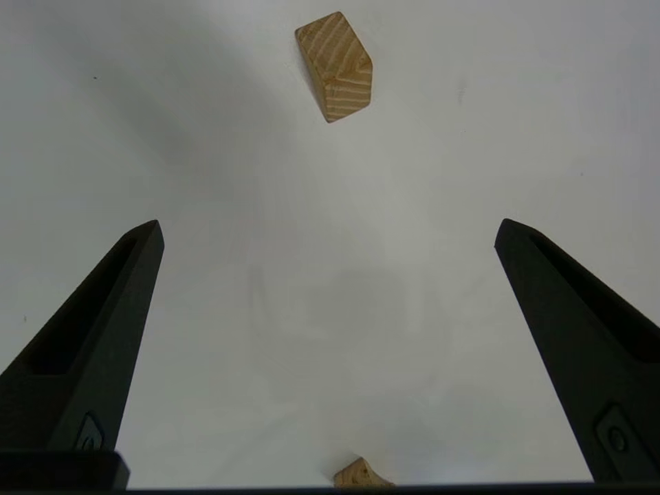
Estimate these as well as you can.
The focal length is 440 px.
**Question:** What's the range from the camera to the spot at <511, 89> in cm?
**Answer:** 25.7 cm

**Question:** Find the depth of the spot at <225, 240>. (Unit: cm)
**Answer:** 24.8 cm

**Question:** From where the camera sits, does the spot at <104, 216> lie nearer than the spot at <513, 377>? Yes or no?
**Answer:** Yes

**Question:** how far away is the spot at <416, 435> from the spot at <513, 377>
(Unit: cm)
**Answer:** 9.2 cm

